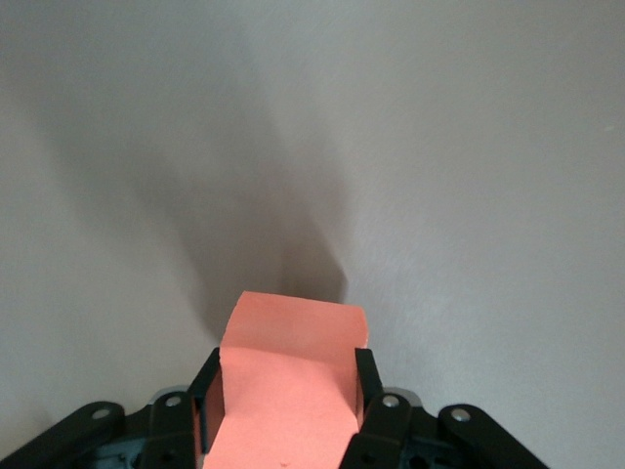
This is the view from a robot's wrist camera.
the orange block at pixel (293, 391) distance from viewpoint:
14.4 centimeters
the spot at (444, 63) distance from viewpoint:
18.7 centimeters
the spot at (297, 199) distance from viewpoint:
20.1 centimeters
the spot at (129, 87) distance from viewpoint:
18.6 centimeters
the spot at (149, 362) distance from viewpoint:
22.3 centimeters
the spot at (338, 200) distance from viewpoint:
20.2 centimeters
